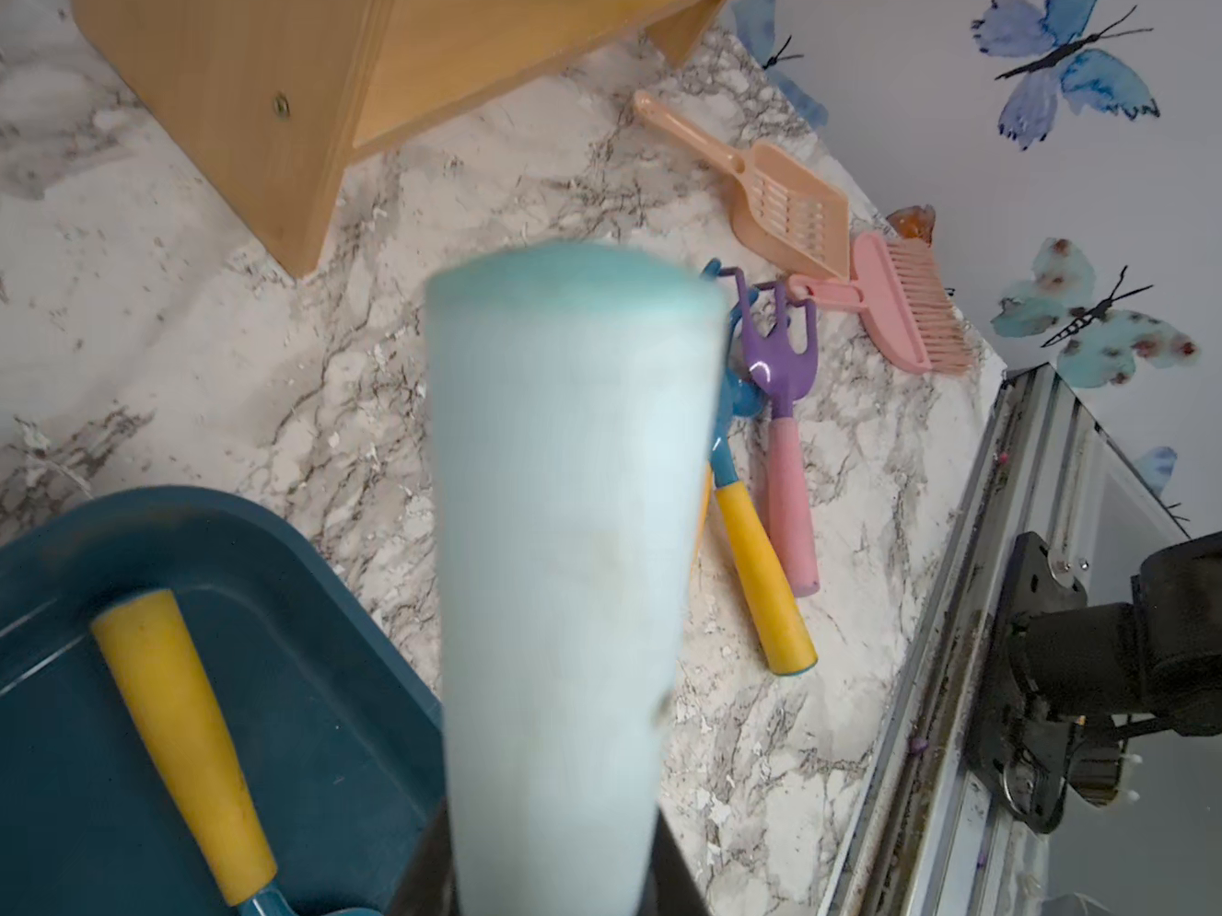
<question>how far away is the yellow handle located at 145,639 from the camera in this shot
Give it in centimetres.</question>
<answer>I'd estimate 20.7 cm.</answer>
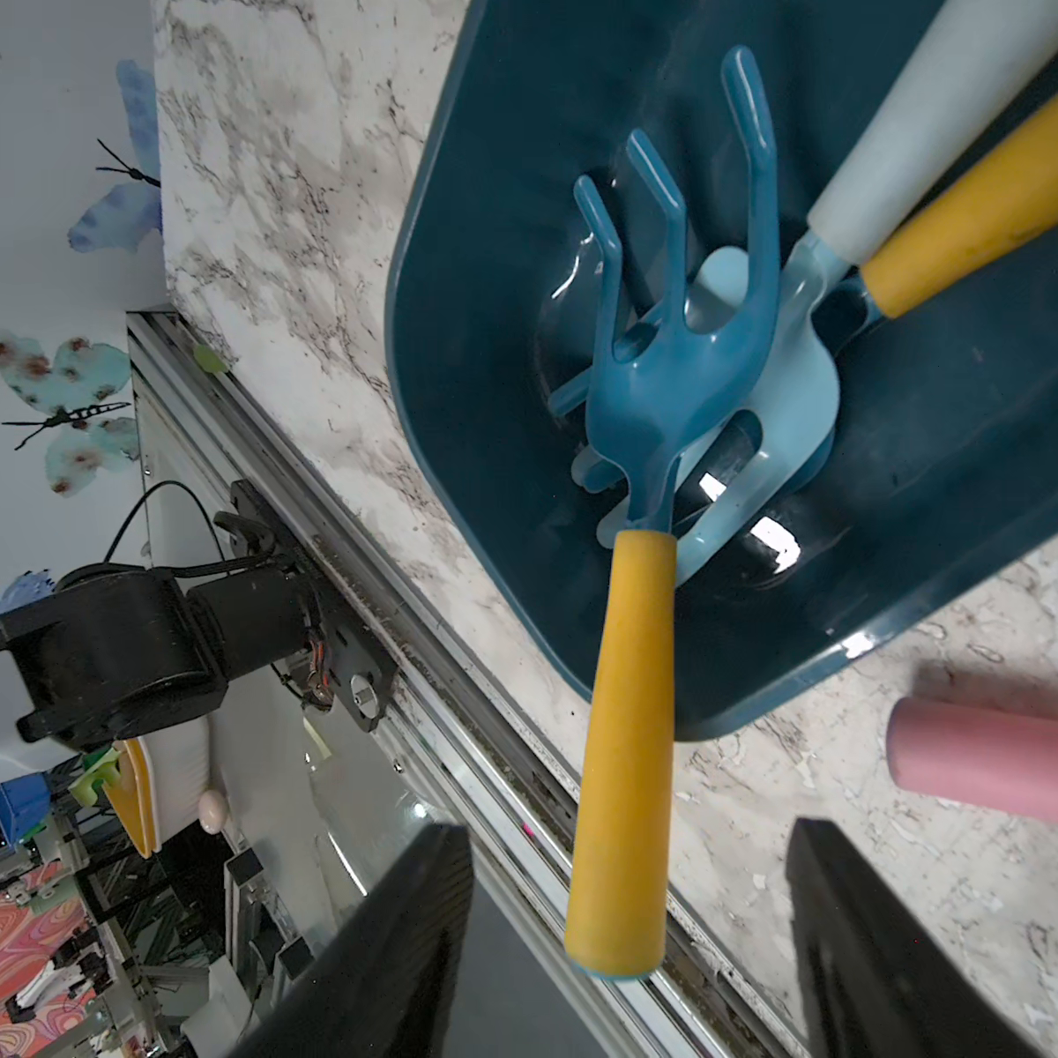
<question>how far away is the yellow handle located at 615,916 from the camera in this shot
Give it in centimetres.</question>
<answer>I'd estimate 13.1 cm.</answer>
